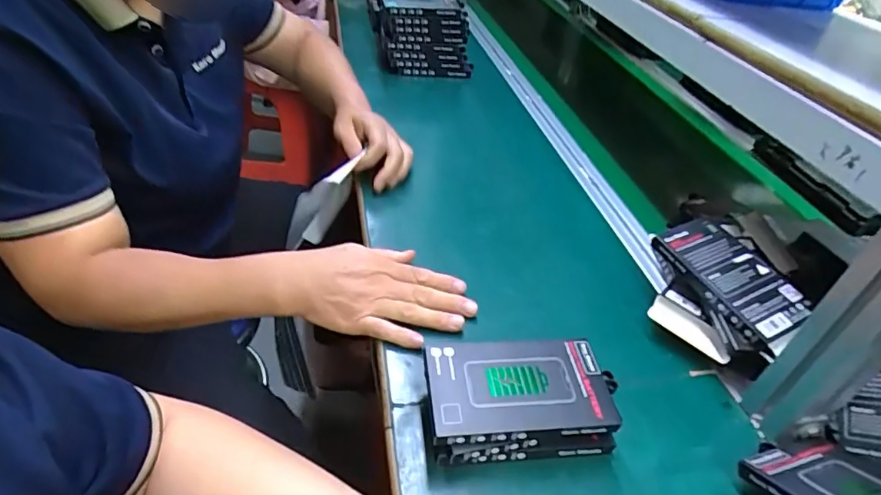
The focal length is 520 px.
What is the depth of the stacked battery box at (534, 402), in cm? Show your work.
Opposite edges: (429, 403), (616, 389)
Real span ≈ 14.3 cm
Span in the image = √((616 − 429)² + (403 − 389)²) = 188 px
Distance from the camera = focal length × real span ÷ span in the image = 520 × 14.3 ÷ 188 = 39.6 cm
